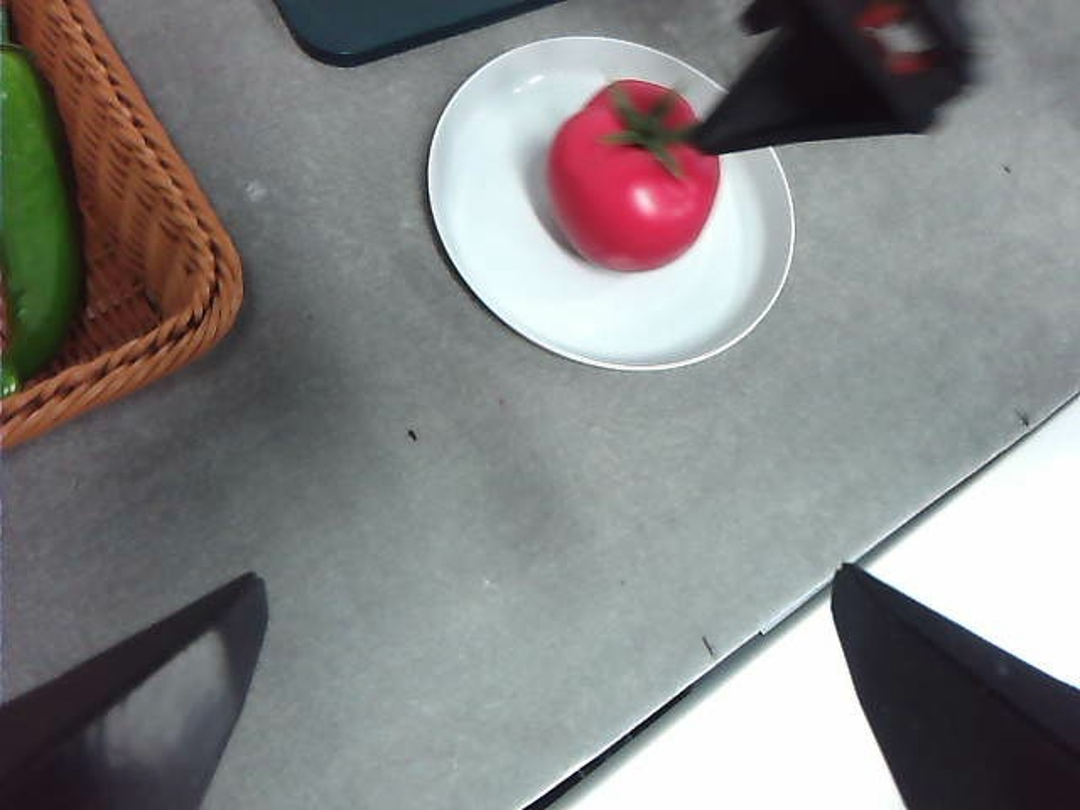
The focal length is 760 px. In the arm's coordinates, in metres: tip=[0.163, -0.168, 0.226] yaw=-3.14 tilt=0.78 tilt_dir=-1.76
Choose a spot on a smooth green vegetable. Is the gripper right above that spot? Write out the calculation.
Smooth green vegetable: at (34, 211)
Going straight down, the gripper lands at: (458, 679)
Gap right in the image ≈ -0.175 m
Gap up in the image ≈ 0.165 m
Image right, in the arm's axes = (cos(yaw), sin(yaw)) = (cos(-3.14), sin(-3.14)) = (-1.000, -0.002)
Image up, in the arm's axes = (-sin(yaw), cos(yaw)) = (0.002, -1.000)
Move = gap right · image right + gap up · image up = -0.175 · (-1.000, -0.002) + 0.165 · (0.002, -1.000) = (0.175, -0.165) m
Target = tip + move = (0.163, -0.168) + (0.175, -0.165) = (0.338, -0.333) m
Distance to move = √(0.175² + (-0.165)²) = 0.241 m
Lined up (within 0.02 m)? 0.241 ≥ 0.02, so no
